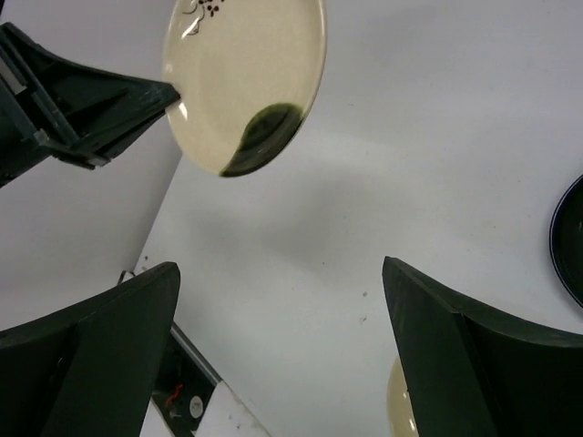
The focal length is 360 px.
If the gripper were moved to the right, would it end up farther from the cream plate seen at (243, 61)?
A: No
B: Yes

B

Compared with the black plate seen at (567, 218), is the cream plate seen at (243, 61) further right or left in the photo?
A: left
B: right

A

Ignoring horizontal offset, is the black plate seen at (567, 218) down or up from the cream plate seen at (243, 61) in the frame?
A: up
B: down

B

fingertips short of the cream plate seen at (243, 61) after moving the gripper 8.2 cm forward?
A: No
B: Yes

B

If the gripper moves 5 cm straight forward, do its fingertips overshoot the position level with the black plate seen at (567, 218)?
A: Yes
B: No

B

